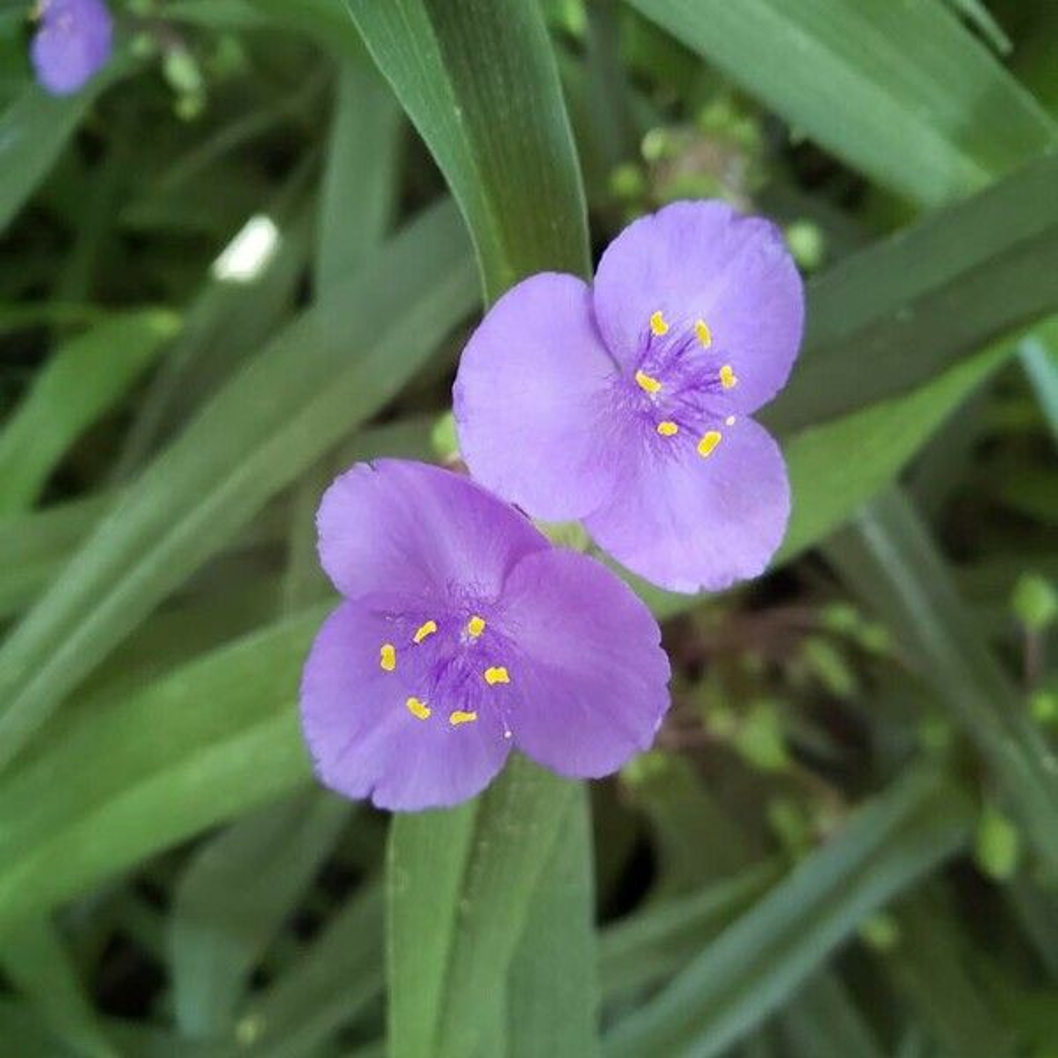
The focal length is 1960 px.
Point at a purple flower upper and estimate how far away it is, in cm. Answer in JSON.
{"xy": [646, 395], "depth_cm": 17.9}
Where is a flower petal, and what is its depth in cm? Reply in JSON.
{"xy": [538, 399], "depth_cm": 17.3}
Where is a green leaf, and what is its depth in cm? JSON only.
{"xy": [870, 466], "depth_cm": 21.3}
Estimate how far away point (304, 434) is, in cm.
23.2
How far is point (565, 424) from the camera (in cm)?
17.5
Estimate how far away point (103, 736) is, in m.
0.22
